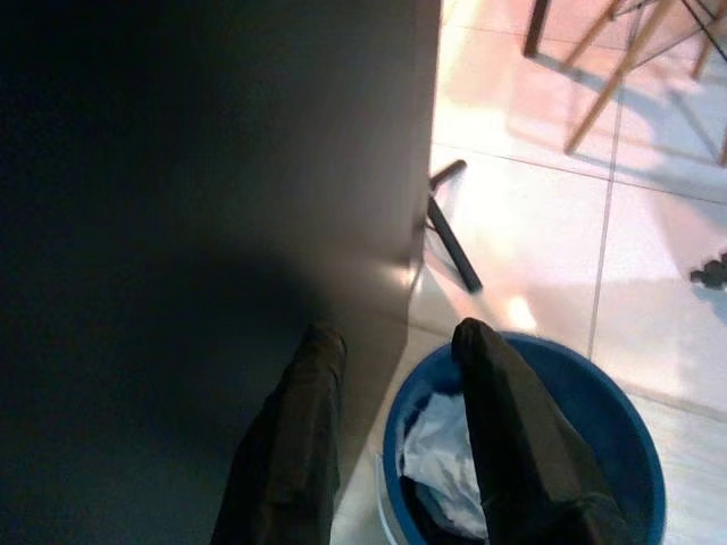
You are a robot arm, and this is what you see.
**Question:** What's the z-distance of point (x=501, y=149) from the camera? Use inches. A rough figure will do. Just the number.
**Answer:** 42

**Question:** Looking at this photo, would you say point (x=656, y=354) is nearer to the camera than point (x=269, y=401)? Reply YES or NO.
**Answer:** NO.

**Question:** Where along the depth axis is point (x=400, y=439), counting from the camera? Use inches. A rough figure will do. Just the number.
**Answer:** 21

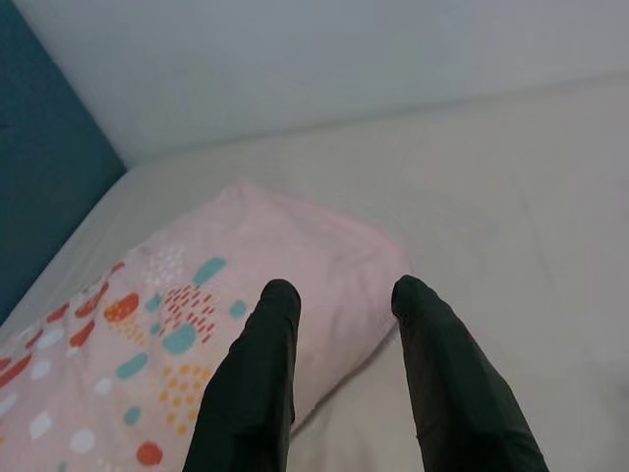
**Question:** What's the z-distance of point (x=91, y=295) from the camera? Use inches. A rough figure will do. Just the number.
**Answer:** 17

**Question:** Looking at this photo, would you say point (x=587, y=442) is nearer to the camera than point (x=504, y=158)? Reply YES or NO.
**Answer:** YES.

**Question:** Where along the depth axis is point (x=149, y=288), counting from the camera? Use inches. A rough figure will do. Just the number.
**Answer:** 16

